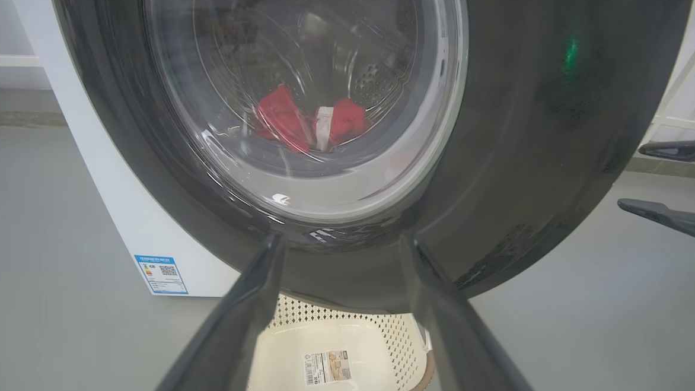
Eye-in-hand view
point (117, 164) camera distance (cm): 37.5
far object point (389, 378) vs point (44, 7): point (389, 378)
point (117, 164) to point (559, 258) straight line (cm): 100.6
